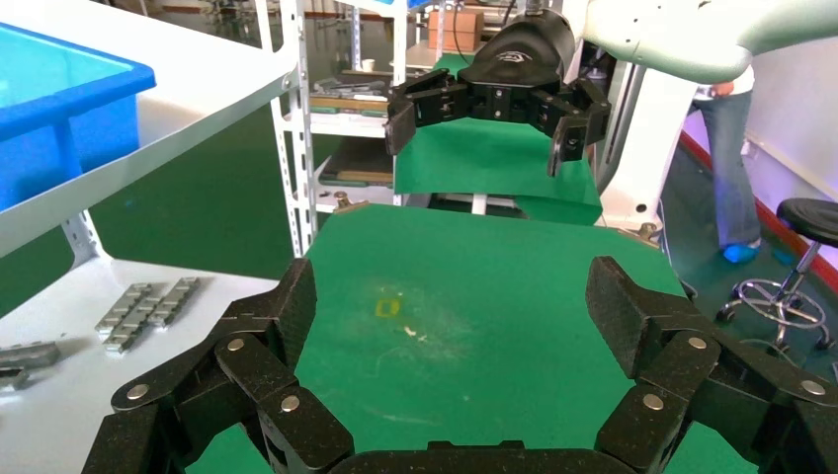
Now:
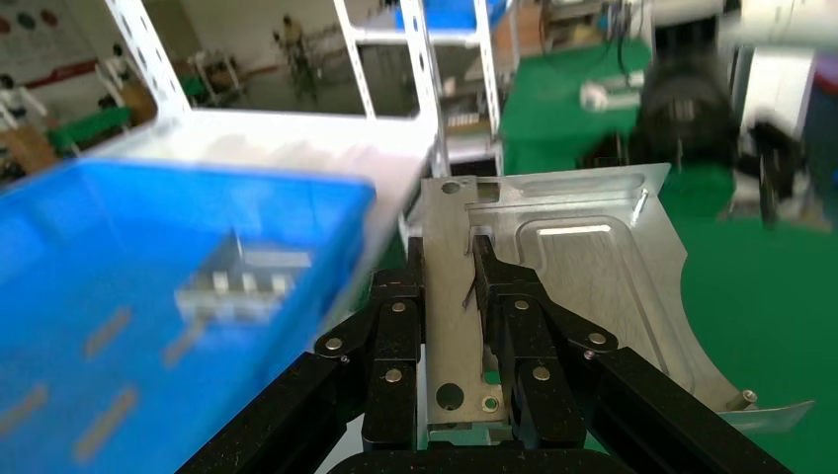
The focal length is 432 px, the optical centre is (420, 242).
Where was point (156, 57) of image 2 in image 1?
out of view
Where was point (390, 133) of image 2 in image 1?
[240, 62]
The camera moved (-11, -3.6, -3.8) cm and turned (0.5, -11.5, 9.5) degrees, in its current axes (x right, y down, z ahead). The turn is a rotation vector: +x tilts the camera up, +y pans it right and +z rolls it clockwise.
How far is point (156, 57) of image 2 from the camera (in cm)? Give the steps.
In image 1: out of view, so can't triangulate
Estimated depth ~ 77.0 cm
